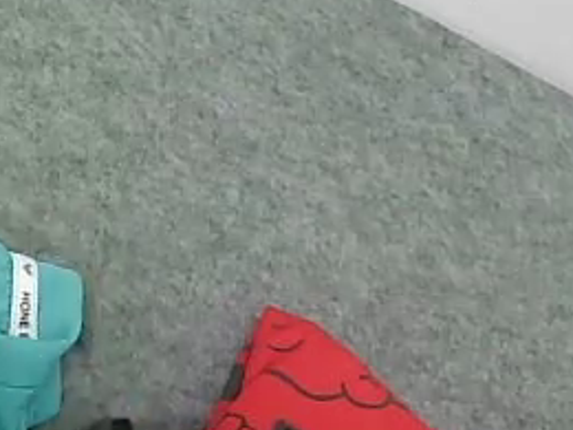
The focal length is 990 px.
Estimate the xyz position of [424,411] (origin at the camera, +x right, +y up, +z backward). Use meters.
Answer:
(0.066, -0.094, -0.479)

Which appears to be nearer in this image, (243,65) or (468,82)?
(243,65)

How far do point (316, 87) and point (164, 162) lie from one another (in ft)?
0.386

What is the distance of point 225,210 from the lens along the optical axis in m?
0.466

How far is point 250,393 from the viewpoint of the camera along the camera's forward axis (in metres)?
0.397

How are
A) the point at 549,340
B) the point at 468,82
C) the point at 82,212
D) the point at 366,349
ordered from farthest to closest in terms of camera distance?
1. the point at 468,82
2. the point at 549,340
3. the point at 366,349
4. the point at 82,212

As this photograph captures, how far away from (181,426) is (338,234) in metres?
0.143

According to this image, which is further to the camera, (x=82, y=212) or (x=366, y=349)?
(x=366, y=349)

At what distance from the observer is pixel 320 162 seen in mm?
516

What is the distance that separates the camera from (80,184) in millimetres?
426

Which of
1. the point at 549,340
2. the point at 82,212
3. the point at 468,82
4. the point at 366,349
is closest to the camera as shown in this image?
the point at 82,212

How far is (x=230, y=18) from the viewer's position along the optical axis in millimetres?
526

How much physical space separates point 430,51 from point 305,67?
0.104 metres

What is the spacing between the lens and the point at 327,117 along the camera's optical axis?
534 mm

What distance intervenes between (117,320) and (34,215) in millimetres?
56

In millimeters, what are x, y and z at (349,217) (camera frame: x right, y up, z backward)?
(32, -1, -510)

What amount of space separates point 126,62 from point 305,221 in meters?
0.115

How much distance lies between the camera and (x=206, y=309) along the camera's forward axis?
0.434 meters

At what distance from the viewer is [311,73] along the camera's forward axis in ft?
1.781

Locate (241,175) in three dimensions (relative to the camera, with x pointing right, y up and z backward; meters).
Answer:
(-0.022, 0.019, -0.482)

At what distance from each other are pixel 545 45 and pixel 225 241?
0.294 metres

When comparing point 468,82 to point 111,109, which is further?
point 468,82

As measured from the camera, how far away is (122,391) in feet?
1.288
